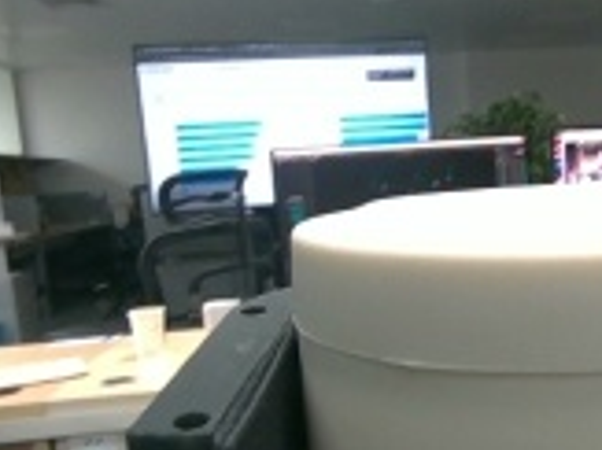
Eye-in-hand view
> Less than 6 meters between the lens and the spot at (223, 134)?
Yep.
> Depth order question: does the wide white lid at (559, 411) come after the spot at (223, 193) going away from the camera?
Nope.
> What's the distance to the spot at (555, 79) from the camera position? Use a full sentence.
Seen from the camera, the spot at (555, 79) lies at a depth of 4.86 meters.
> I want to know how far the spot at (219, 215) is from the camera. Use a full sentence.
From where the picture was taken, the spot at (219, 215) is about 2.37 meters away.
